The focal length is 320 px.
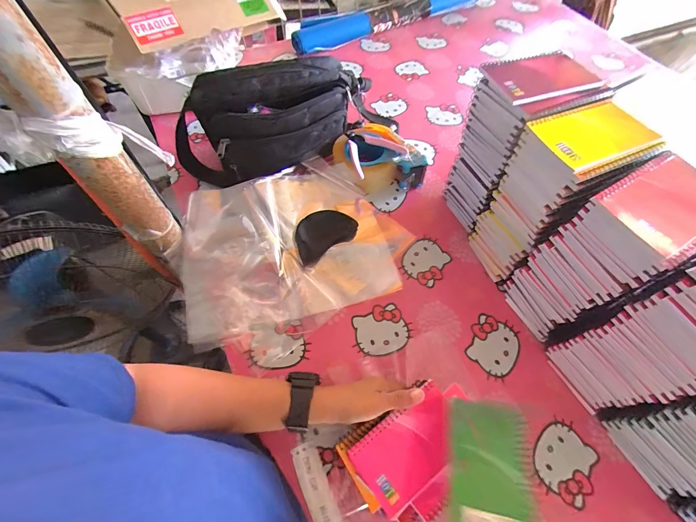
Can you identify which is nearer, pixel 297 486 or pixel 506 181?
pixel 297 486

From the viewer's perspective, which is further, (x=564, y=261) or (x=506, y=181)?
(x=506, y=181)

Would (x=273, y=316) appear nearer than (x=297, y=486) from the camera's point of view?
No

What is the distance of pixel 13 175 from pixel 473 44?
5.384 feet

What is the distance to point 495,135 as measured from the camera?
44.2cm

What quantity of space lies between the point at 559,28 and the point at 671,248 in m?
0.902

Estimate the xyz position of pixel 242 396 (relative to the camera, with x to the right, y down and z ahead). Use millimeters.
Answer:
(-115, 148, 350)

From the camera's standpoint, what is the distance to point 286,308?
0.489 m

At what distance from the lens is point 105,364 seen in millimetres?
305

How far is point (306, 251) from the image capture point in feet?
1.714

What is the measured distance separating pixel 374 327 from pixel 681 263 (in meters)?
0.341

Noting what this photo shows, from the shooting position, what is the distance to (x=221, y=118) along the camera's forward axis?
49.8 cm

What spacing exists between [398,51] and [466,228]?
1.854ft

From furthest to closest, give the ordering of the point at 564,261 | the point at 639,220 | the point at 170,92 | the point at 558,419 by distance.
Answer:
the point at 170,92 → the point at 558,419 → the point at 564,261 → the point at 639,220

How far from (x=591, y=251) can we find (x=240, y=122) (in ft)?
1.664

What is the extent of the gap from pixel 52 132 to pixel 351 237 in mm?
387

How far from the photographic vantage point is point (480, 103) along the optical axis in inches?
17.53

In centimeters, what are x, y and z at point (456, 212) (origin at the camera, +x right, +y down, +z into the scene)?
(19.7, -8.8, 58.4)

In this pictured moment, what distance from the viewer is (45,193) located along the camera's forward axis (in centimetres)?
120.1

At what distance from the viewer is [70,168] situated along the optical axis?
353 mm

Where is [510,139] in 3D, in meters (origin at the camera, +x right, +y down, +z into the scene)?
(0.213, -0.159, 0.420)

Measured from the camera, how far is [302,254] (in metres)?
0.523

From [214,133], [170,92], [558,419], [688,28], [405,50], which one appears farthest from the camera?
[688,28]
